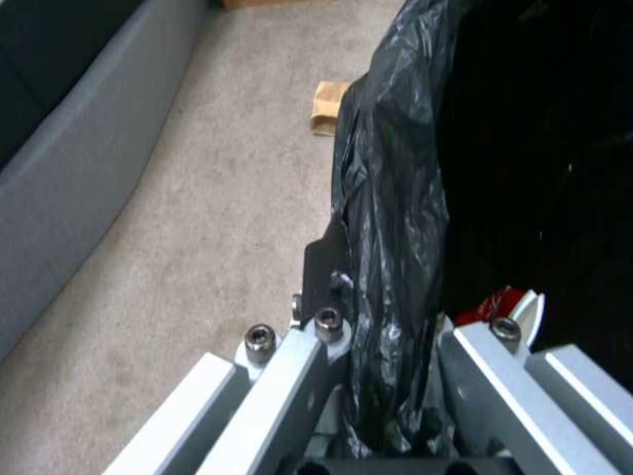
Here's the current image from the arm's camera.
Is the distance from the camera to the point at (243, 14) smaller than the distance from the camera to the point at (14, 370)?
No.
If I drew a straight line from the point at (243, 14) to the point at (333, 75), how long would it be? Use a full sentence.
Between the point at (243, 14) and the point at (333, 75), the distance is 44.4 cm.
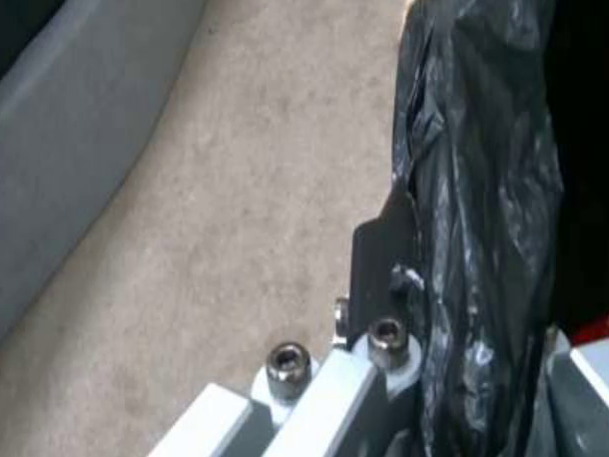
Is the distance from the camera to the point at (187, 379) smaller than the distance from the camera to the point at (211, 28)?
Yes.
If I drew a straight line from the point at (211, 28) to the point at (253, 215), how long would it be? Use a full sentence.
Between the point at (211, 28) and the point at (253, 215), the distance is 37.7 cm.
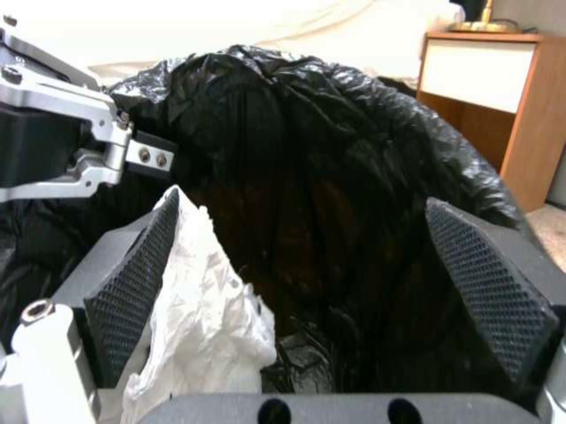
Is the distance from the camera to the point at (483, 129) smaller than the distance from the camera to the point at (497, 84)?
No.
If I drew a straight line from the point at (483, 129) to the point at (86, 23), how long would it be? Use a full sentence.
Between the point at (483, 129) and the point at (86, 23), the distance is 129.3 cm.
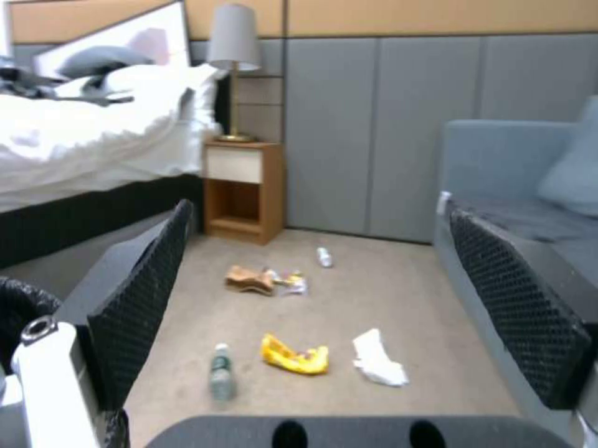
Is the distance from the camera to the point at (308, 113) smaller than the distance from the camera to the point at (14, 36)?
Yes.
If I drew a straight line from the point at (510, 72) to the point at (381, 46), how long would it be? Use a full sentence.
Between the point at (510, 72) and the point at (381, 46), the distance is 67.4 cm.
